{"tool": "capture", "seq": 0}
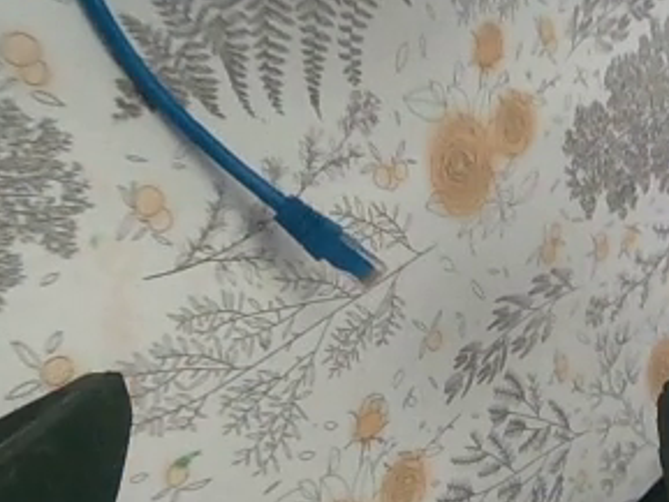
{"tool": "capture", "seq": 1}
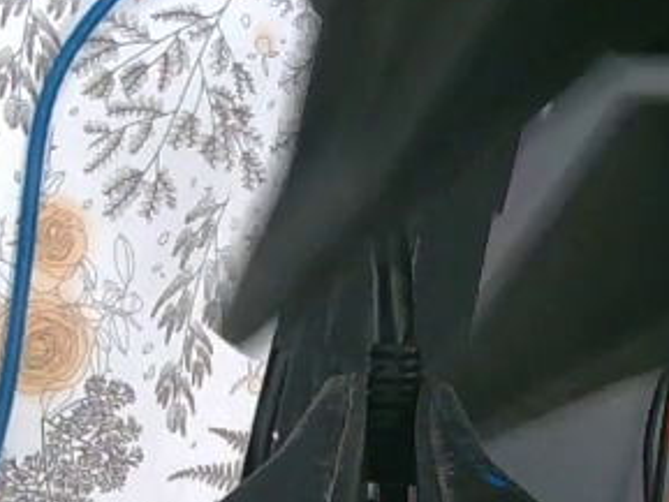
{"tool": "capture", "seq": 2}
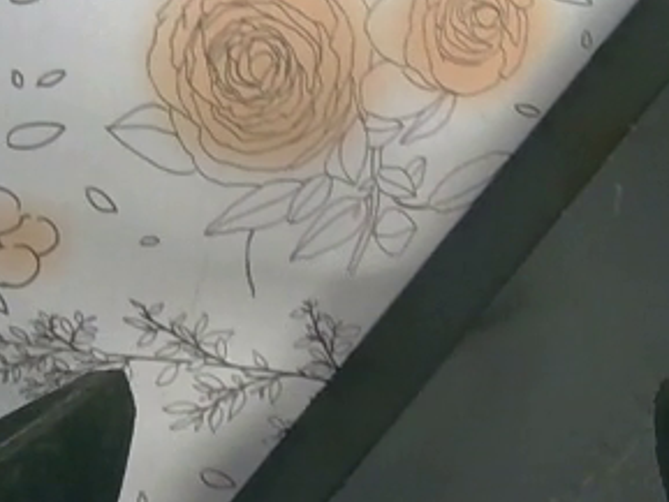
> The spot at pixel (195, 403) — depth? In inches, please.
about 7 inches
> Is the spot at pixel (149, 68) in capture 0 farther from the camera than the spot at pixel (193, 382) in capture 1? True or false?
false
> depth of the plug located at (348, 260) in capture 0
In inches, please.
about 13 inches
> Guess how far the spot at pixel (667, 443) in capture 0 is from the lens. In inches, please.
about 5 inches
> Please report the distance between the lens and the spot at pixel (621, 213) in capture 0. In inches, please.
about 19 inches
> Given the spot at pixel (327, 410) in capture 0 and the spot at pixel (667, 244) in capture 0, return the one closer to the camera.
the spot at pixel (327, 410) in capture 0
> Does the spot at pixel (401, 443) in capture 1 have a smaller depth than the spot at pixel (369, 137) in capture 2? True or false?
true
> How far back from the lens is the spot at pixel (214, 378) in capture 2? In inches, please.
about 7 inches
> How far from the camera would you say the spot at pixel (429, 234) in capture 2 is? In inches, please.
about 7 inches
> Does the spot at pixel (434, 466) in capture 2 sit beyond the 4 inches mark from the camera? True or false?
true
